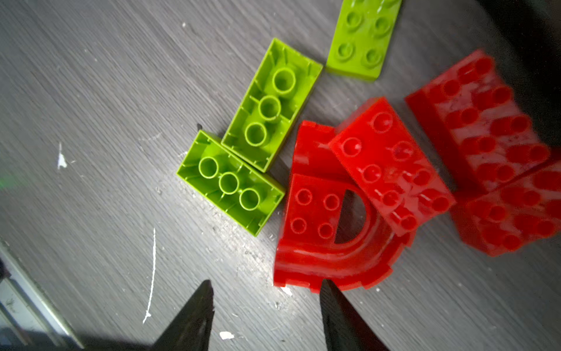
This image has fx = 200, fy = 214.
Which object, pixel 422,167 or the table @ 91,121, has more distance to the camera? Answer in JSON.
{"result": "table @ 91,121"}
Is the tilted red block @ 391,163 in excess of 20cm from the lens? Answer in JSON.
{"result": false}
Could you estimate how far pixel 68,303 is from the camera, in centimeters? Answer in JSON.
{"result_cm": 17.7}
If you stretched a string from the table @ 91,121 straight to pixel 68,303, how long would it be, in centimeters? Answer in JSON.
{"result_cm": 15.5}
